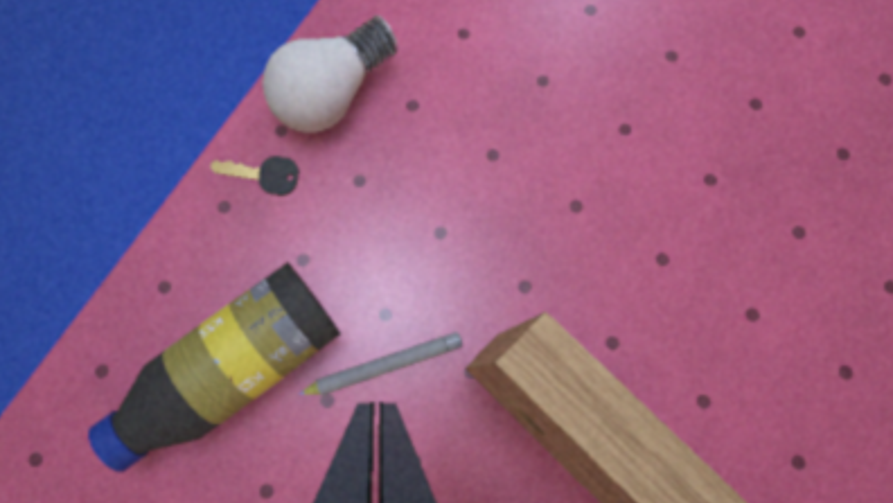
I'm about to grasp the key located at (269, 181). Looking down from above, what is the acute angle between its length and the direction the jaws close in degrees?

9 deg.

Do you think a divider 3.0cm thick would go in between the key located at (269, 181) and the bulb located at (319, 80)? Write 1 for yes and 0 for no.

0

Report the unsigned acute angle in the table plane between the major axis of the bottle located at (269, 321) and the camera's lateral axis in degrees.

38 deg.

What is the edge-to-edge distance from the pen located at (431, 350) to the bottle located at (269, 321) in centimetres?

1.4cm.

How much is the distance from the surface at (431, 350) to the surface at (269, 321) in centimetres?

9.4cm.

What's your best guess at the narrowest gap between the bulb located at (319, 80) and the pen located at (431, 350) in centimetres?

13.8cm.

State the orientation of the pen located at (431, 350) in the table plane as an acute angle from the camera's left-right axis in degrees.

20 deg.

